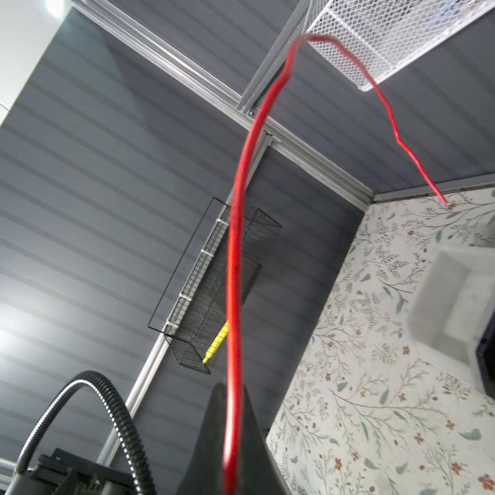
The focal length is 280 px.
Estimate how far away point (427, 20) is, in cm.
25.6
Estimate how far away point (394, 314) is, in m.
0.589
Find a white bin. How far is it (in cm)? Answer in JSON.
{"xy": [466, 274], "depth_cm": 48.6}
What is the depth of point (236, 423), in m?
0.072
